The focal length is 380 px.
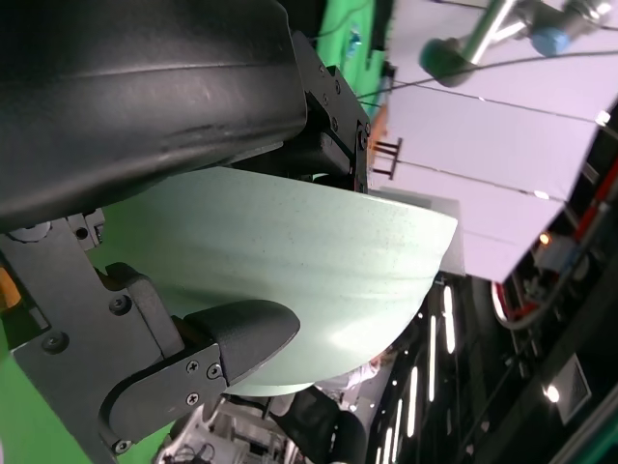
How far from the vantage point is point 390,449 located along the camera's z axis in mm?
5366

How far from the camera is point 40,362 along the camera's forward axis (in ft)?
0.21

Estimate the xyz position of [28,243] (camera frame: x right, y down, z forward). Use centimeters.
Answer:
(-4.7, 0.2, 6.1)

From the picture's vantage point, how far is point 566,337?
3645 millimetres

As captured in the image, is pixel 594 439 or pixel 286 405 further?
pixel 594 439

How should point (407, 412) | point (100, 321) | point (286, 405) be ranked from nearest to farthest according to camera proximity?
point (100, 321), point (286, 405), point (407, 412)

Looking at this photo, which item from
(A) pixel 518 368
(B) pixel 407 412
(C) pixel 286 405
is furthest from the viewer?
(B) pixel 407 412

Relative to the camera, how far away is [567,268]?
3930mm

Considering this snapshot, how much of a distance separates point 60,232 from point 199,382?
0.04 m

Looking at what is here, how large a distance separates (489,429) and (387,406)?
146.8 centimetres

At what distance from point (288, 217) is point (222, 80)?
0.05 meters

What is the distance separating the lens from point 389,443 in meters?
5.38

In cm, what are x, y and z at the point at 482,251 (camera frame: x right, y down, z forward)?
(95.5, 10.7, 215.9)

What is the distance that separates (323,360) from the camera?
133mm

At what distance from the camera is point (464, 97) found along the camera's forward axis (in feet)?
5.57

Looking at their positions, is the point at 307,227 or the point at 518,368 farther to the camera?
the point at 518,368

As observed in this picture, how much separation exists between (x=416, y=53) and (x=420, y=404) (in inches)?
209.35

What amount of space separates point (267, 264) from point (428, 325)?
6.08 m

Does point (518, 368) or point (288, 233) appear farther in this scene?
point (518, 368)

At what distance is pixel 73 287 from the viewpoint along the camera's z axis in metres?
0.07

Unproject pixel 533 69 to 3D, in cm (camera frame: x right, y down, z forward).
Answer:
(90.5, -68.0, 155.0)

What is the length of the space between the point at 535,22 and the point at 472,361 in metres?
4.71

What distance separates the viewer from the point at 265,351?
0.10 m
